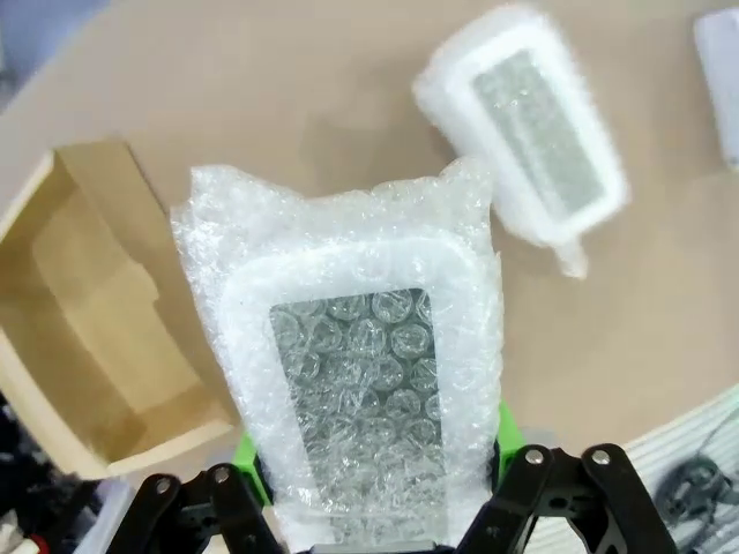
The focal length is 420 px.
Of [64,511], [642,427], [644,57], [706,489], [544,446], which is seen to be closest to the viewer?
[544,446]

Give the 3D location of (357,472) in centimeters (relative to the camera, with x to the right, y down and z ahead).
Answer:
(-0.4, 5.4, 11.2)

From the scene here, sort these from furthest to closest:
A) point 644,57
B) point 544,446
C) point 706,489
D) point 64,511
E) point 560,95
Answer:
point 64,511
point 706,489
point 644,57
point 560,95
point 544,446

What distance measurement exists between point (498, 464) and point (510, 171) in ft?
0.599

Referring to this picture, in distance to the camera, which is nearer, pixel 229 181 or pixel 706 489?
pixel 229 181

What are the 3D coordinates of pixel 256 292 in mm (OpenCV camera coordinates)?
(-28, 2, 97)

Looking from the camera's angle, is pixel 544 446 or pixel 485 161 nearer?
pixel 544 446

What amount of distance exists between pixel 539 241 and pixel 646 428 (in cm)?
27.9

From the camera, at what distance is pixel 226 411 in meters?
0.285

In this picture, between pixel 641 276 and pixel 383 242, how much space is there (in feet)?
1.038

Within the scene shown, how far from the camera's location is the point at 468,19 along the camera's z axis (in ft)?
0.838

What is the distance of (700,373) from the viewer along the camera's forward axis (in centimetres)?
33.9

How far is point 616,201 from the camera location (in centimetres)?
24.3

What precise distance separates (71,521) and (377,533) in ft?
6.117

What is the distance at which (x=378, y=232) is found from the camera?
0.095m

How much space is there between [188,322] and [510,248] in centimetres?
25.1

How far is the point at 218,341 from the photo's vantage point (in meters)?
0.103

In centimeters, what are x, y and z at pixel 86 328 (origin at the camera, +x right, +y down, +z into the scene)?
(-30.0, 4.6, 36.6)

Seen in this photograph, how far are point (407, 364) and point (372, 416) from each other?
18mm

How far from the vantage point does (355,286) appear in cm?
9.6

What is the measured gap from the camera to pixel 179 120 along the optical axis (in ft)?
0.969

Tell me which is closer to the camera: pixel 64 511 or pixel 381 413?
pixel 381 413

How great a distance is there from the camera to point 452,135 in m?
0.243
